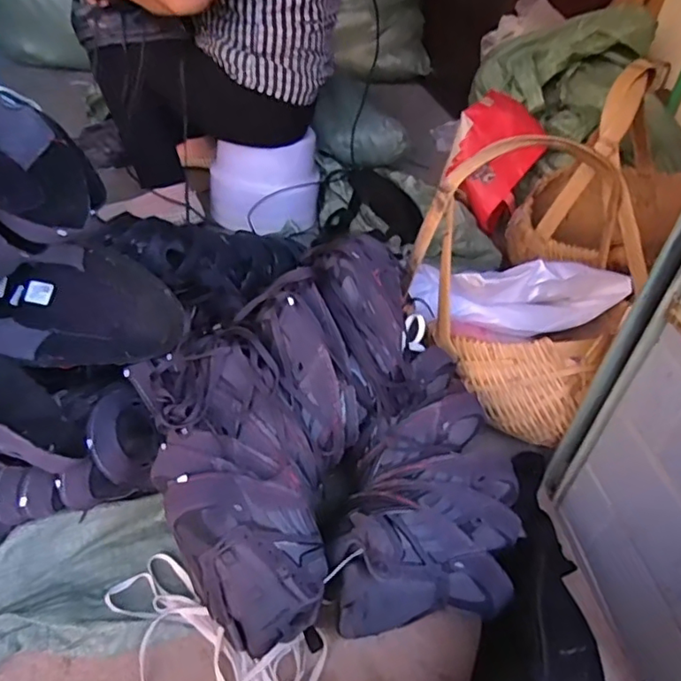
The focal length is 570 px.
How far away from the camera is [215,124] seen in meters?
1.21

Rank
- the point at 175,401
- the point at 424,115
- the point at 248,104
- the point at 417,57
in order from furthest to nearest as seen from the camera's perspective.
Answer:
the point at 417,57, the point at 424,115, the point at 248,104, the point at 175,401

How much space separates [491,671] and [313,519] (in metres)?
0.24

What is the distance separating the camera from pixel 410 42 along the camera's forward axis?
93.51 inches

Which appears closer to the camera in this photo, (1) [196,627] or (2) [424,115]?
(1) [196,627]

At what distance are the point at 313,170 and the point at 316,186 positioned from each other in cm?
4.9

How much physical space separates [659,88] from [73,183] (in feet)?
5.64

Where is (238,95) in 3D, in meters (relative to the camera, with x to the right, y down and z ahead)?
(-0.214, -0.512, 1.203)

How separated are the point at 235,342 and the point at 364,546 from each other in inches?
10.25

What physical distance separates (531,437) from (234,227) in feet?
2.70

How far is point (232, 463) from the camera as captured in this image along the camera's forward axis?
596 millimetres

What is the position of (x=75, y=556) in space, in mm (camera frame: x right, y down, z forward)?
(-321, 262, 696)

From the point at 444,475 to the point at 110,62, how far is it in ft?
3.48

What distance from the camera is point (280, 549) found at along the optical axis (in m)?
0.58

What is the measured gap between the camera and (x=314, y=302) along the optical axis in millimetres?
642

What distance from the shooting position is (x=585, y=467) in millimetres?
765

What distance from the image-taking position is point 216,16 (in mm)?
1064

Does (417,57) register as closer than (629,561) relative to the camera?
No

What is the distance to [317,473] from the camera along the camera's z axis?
2.087 feet

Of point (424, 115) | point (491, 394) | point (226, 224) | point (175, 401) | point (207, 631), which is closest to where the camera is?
point (175, 401)

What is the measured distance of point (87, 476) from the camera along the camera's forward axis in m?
0.64

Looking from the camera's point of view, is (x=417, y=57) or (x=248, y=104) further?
(x=417, y=57)

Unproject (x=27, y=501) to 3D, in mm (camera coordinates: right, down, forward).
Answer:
(-345, 178, 633)
